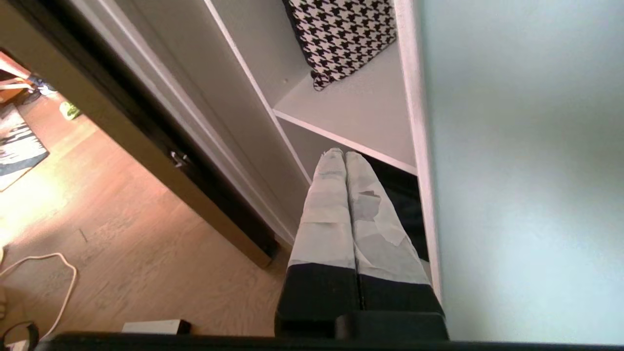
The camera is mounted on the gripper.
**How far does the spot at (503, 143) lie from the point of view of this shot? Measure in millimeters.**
Roughly 195 millimeters.

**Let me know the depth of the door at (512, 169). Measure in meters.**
Roughly 0.206 meters.

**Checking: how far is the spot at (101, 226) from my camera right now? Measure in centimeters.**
Roughly 141.8 centimeters.

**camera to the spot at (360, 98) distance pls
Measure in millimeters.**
Roughly 539 millimeters.

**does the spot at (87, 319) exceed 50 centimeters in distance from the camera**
Yes.

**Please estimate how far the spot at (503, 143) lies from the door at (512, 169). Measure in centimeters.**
Roughly 2.3 centimeters.

